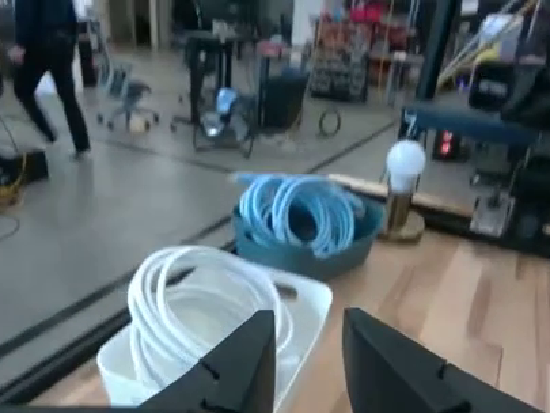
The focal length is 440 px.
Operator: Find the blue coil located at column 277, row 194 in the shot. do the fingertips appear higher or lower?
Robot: Lower.
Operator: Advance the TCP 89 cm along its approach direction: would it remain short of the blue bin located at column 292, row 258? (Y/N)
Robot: N.
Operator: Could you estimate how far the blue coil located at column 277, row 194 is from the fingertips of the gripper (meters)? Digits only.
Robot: 0.44
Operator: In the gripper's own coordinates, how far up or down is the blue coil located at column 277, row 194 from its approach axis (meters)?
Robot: 0.07 down
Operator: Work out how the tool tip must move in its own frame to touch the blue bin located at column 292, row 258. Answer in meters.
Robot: 0.02 right, then 0.14 down, then 0.39 forward
